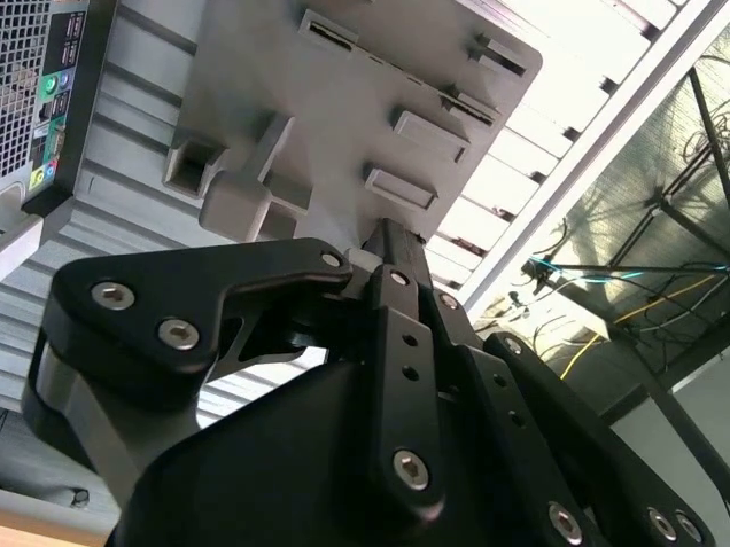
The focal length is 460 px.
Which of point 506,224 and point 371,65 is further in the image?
point 506,224

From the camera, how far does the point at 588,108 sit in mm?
336

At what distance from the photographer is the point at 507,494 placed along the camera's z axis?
0.236 feet

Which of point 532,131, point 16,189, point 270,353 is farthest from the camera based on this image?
point 532,131

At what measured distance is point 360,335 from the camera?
0.346 feet

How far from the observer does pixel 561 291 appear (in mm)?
1396

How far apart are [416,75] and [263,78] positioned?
106 millimetres

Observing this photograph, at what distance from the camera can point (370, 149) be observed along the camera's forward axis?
34.2 centimetres

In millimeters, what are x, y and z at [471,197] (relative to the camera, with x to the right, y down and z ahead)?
(87, -62, 374)

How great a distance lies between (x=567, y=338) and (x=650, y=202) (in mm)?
505

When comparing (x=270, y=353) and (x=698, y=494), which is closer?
(x=270, y=353)

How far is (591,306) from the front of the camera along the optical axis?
4.690ft

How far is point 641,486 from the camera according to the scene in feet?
0.294

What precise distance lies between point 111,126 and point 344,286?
12.12 inches

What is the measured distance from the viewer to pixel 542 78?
1.062 feet

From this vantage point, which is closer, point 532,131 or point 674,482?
point 532,131

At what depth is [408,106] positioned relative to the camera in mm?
325

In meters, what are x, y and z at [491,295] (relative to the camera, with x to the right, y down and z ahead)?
(0.119, 0.020, 0.428)

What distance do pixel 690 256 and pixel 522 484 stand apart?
5.330ft

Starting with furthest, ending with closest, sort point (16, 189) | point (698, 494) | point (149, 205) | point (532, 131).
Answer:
point (698, 494)
point (149, 205)
point (532, 131)
point (16, 189)

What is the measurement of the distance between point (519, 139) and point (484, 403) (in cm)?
30.4

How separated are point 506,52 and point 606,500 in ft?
0.903

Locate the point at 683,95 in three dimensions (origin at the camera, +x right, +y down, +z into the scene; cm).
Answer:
(80.1, -44.8, 112.9)
